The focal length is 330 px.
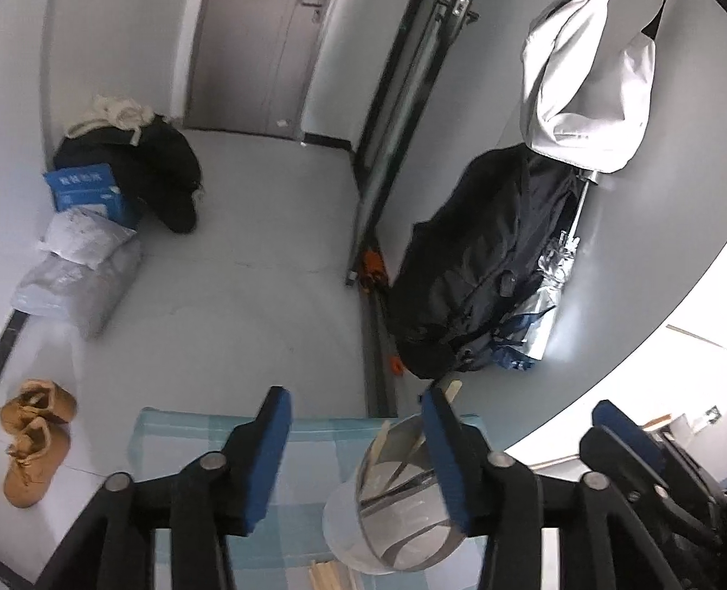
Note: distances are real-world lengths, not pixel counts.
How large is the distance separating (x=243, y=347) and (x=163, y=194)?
2.020 ft

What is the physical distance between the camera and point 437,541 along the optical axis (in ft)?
0.704

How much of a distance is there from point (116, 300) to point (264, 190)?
94.2 centimetres

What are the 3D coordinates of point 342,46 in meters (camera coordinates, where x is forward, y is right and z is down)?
(1.724, -0.120, -1.614)

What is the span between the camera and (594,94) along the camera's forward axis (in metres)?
0.313

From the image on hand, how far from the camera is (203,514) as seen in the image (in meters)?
0.055

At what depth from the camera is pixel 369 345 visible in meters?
1.021

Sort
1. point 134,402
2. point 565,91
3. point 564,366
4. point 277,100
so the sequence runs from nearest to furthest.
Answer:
point 565,91 → point 564,366 → point 134,402 → point 277,100

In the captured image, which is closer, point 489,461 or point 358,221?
point 489,461

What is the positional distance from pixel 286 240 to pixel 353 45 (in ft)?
4.852

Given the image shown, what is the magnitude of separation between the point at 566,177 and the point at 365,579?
1.848ft

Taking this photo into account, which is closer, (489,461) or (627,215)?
(489,461)

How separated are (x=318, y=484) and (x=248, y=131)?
92.93 inches

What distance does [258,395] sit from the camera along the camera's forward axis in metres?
0.806

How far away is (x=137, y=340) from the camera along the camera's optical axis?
2.573 ft

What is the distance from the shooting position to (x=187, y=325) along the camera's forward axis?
88.1 cm

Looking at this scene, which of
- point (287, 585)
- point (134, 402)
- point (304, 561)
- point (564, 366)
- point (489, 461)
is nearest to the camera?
point (489, 461)

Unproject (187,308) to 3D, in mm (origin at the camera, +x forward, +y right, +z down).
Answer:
(926, -538, 36)

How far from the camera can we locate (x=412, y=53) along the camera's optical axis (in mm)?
1409

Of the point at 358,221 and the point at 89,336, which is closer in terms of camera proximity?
the point at 89,336

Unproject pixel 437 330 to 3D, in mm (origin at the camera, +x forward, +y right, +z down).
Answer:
(538, 122, 58)

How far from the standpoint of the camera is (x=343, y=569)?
253 millimetres

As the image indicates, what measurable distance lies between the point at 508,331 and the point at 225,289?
2.862 feet
